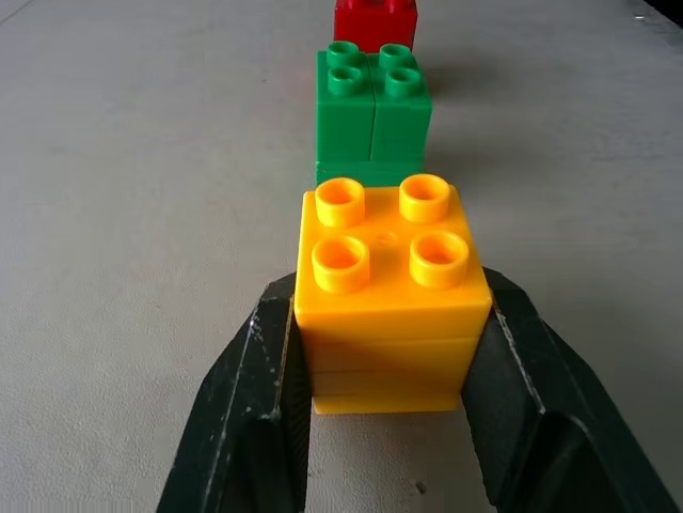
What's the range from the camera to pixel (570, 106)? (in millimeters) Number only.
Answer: 186
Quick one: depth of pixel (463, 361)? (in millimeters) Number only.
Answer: 77
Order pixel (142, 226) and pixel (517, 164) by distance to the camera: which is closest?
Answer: pixel (142, 226)
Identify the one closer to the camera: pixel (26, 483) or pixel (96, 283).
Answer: pixel (26, 483)
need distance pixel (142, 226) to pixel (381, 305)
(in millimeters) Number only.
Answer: 93
